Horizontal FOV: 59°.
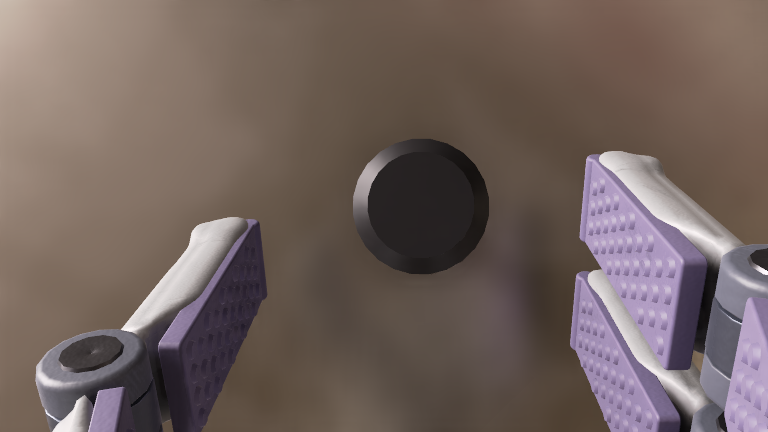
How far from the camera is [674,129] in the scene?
193 millimetres

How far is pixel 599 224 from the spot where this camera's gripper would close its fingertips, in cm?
3.6

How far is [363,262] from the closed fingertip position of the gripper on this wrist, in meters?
0.067

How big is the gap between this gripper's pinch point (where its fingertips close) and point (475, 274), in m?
0.067

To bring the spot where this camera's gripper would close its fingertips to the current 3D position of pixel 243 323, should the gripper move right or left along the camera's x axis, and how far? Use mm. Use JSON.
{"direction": "left", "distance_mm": 34}

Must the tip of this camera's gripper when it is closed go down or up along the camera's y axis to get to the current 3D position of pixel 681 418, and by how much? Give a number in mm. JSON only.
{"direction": "down", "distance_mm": 18}

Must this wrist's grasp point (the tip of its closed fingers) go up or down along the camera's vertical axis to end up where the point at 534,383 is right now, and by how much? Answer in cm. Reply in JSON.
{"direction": "down", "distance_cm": 3.3}

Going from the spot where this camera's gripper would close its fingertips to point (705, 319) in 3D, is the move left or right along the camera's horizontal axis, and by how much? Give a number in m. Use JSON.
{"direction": "right", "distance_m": 0.040}

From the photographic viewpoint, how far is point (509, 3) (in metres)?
0.198

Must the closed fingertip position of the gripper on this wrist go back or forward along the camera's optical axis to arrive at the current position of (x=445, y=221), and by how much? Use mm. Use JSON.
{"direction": "forward", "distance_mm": 34}

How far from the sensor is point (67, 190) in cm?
20.2

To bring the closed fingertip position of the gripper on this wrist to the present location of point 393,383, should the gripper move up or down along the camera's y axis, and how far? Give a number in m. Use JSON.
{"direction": "down", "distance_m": 0.033}

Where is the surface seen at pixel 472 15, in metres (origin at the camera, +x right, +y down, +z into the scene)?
(0.026, -0.059, 0.199)

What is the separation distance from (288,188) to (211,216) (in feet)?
0.080

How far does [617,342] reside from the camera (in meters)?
0.119

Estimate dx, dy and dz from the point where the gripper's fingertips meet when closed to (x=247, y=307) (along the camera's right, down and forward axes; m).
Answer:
(-0.034, 0.003, 0.003)

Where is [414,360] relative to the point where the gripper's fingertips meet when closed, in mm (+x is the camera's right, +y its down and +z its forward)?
(2, 27, 64)

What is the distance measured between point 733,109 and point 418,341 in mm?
112

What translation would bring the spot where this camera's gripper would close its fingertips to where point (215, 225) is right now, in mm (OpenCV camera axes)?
(-41, -13, 7)

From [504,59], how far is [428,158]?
0.052 metres
